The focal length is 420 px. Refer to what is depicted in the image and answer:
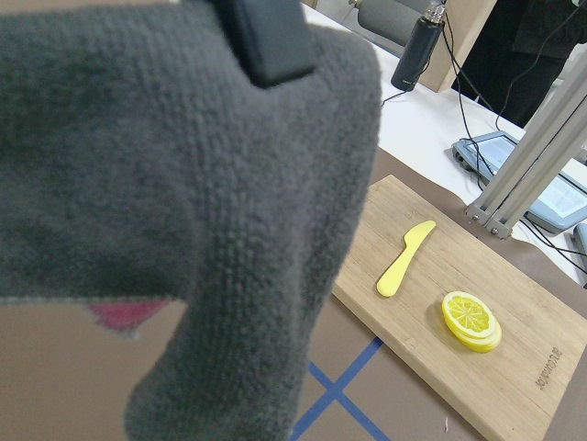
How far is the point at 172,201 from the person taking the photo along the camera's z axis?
0.080 meters

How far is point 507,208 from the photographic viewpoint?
1.961ft

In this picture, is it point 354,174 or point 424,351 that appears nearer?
point 354,174

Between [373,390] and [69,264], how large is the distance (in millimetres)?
370

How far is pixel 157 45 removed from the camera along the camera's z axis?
67mm

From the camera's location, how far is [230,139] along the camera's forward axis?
0.073 m

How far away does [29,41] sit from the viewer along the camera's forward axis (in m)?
0.064

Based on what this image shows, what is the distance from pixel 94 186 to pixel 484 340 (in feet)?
1.479

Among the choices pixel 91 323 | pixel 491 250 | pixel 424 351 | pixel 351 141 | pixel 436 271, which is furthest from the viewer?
pixel 491 250

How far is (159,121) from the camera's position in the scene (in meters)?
0.071

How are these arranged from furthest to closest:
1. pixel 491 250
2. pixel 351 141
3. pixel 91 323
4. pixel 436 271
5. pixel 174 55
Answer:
pixel 491 250, pixel 436 271, pixel 91 323, pixel 351 141, pixel 174 55

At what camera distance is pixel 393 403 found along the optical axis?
1.309ft

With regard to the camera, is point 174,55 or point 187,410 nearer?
point 174,55

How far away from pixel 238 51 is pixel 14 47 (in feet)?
0.113

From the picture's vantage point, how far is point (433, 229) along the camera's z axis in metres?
0.578

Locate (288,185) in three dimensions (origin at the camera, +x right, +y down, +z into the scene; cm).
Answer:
(-0.1, -0.7, 8.3)

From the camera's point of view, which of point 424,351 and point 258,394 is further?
point 424,351

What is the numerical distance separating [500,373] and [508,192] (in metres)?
0.261

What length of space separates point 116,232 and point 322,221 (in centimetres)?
4.4

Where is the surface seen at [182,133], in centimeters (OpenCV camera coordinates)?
(-1.9, -1.4, 7.2)

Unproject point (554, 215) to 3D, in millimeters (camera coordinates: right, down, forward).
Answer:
(528, -8, 860)

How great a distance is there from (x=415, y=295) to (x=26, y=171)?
457 mm

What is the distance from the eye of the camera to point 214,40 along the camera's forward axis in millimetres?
70
